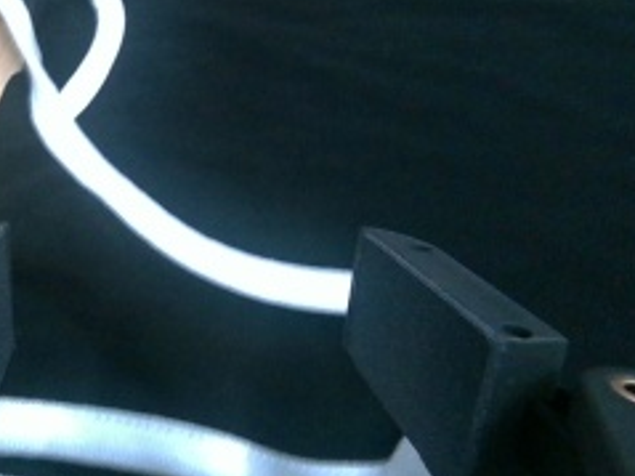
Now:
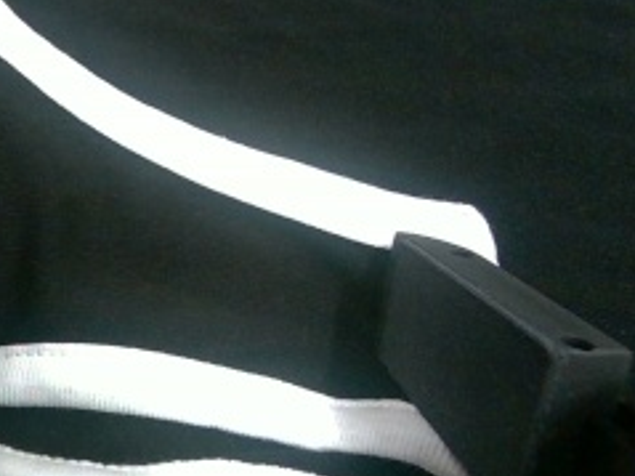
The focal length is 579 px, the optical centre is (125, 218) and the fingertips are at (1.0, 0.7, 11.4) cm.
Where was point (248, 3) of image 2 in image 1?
[300, 140]
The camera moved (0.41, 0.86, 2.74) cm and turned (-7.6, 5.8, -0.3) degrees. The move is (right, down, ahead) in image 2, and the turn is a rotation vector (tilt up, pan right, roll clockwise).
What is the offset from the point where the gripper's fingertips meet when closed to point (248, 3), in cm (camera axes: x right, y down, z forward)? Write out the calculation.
Same point in image 1: (300, 140)
Lens distortion: small
Corrected for the turn = (300, 140) rotated by (7.6, -5.8, 0.3) degrees = (242, 64)
Parallax in y = 64 - 3 = 61 px
Pixels from centre = 64 - 218 = -154 px
Depth = (focal length * move down - pixels from centre * move ahead) / parallax = (579 * 0.86 - (-154) * 2.74) / 61 = (497.94 - (-421.96)) / 61 = 919.9 / 61 = 15.1 cm
Right of the camera = (x - centre x) * depth / focal length = (248 - 125) * 15.1 / 579 = 3.2 cm
Down from the camera = (y - centre y) * depth / focal length = (3 - 218) * 15.1 / 579 = -5.6 cm
Offset = (right, down, depth) - fingertips = (3.2, -5.6, 15.1) - (1.0, 0.7, 11.4) = (2.2, -6.3, 3.7) cm
If I closed now, would that point be between the fingertips? no
